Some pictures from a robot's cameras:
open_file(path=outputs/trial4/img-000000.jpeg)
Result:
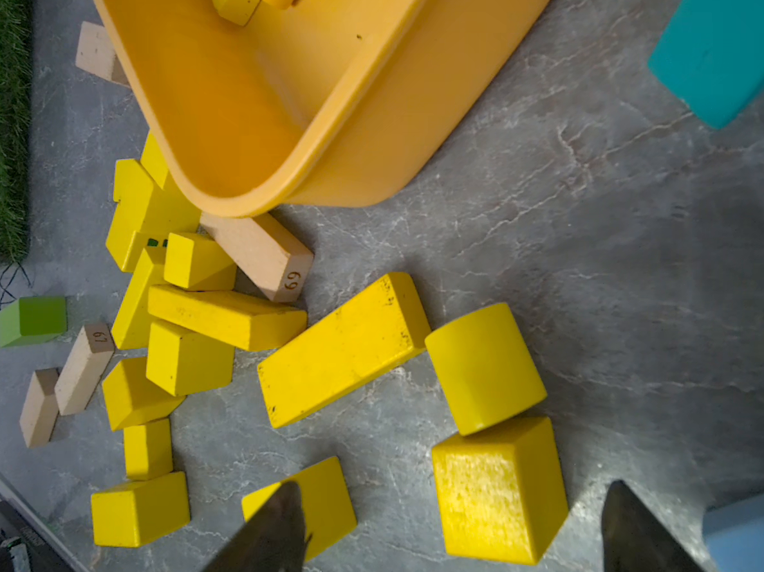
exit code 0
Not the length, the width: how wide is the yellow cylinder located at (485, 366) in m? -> Around 0.028 metres across.
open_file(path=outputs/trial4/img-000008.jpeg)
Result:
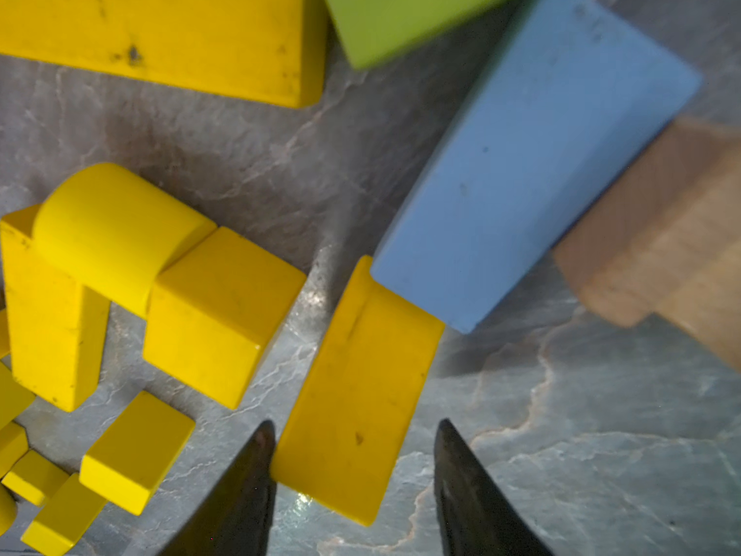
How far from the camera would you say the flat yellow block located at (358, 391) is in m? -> I'd estimate 0.078 metres.
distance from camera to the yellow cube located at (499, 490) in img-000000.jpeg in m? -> Roughly 0.121 metres.
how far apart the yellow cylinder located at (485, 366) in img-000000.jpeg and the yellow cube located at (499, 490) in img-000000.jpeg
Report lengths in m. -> The distance is about 0.032 metres.
